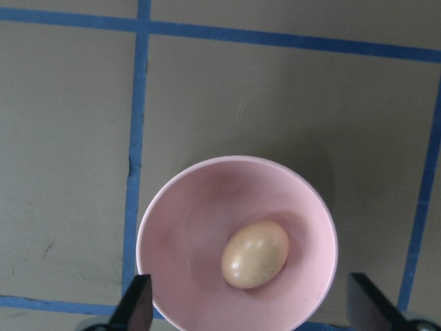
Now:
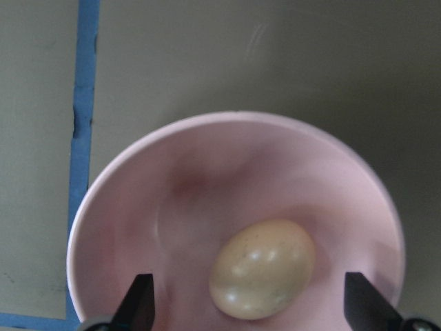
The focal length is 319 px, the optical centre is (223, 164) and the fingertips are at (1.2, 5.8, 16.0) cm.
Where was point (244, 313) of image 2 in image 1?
[244, 283]
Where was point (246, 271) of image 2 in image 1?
[243, 255]
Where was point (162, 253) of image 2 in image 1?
[189, 249]
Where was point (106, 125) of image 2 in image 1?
[149, 167]
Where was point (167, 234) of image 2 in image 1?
[191, 237]
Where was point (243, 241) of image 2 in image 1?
[241, 236]
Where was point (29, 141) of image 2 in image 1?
[99, 180]
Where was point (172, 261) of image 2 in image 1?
[196, 254]
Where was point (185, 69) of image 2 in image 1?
[198, 130]
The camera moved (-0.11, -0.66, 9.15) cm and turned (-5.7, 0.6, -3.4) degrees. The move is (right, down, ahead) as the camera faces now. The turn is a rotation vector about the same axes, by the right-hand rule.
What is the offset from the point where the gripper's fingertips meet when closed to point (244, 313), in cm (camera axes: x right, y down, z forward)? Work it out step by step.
Same point in image 1: (244, 283)
Lens distortion: small
Without the rotation = (244, 283) rotated by (5.7, -0.6, 3.4) degrees = (234, 249)
Disparity in y = 249 - 313 = -64 px
Pixels from centre = 249 - 164 = 85 px
Depth = (focal length × move down - pixels from centre × move ahead) / disparity = (319 × (-0.66) - 85 × 9.15) / (-64) = (-210.54 - 777.75) / (-64) = -988.29 / (-64) = 15.4 cm
Right of the camera = (x - centre x) × depth / focal length = (244 - 223) × 15.4 / 319 = 1.0 cm
Down from the camera = (y - centre y) × depth / focal length = (313 - 164) × 15.4 / 319 = 7.2 cm
From the fingertips = (right, down, depth) - fingertips = (1.0, 7.2, 15.4) - (1.2, 5.8, 16.0) = (-0.2, 1.4, -0.6) cm
If I closed now, would that point be between the fingertips? maybe
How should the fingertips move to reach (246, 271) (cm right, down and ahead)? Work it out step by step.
Same point in image 1: (243, 255)
Lens distortion: small
Without the rotation = (243, 255) rotated by (5.7, -0.6, 3.4) degrees = (235, 222)
Disparity in y = 222 - 271 = -49 px
Pixels from centre = 222 - 164 = 58 px
Depth = (focal length × move down - pixels from centre × move ahead) / disparity = (319 × (-0.66) - 58 × 9.15) / (-49) = (-210.54 - 530.7) / (-49) = -741.24 / (-49) = 15.1 cm
Right of the camera = (x - centre x) × depth / focal length = (246 - 223) × 15.1 / 319 = 1.1 cm
Down from the camera = (y - centre y) × depth / focal length = (271 - 164) × 15.1 / 319 = 5.1 cm
From the fingertips = (right, down, depth) - fingertips = (1.1, 5.1, 15.1) - (1.2, 5.8, 16.0) = (-0.1, -0.7, -0.9) cm
If I closed now, would that point be between the fingertips? yes
